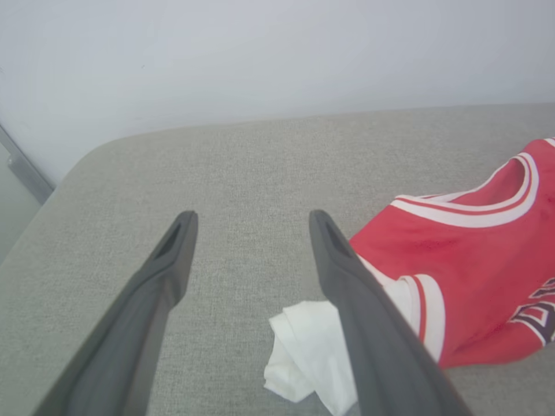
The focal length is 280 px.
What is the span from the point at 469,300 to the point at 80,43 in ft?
2.30

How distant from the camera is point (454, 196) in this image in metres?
0.28

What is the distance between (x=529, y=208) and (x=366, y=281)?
0.27 metres

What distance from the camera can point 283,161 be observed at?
35.3cm

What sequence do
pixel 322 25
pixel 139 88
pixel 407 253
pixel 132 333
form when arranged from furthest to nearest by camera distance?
pixel 139 88 > pixel 322 25 > pixel 407 253 > pixel 132 333

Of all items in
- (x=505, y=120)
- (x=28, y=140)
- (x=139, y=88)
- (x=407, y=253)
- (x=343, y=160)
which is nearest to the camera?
(x=407, y=253)

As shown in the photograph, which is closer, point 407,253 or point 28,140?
point 407,253

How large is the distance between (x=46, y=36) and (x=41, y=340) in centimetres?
56.4

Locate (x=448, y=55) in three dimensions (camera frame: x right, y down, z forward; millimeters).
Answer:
(332, -296, 540)

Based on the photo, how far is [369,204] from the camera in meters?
0.29

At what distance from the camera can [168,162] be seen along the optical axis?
1.249 ft

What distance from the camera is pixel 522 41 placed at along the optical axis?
1.711 feet

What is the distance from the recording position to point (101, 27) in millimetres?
483

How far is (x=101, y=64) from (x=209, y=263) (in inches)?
20.62

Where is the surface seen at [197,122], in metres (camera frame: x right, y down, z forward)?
(-0.183, -0.197, 0.633)

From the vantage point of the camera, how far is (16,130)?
637 millimetres

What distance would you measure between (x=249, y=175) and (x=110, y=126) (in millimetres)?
492

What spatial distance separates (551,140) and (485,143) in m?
0.07

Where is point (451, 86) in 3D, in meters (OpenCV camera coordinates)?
(0.363, -0.255, 0.586)

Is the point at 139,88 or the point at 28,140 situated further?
the point at 28,140

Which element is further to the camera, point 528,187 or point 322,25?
point 322,25

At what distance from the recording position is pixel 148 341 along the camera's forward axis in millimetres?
67

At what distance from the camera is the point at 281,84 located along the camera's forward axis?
0.57 metres
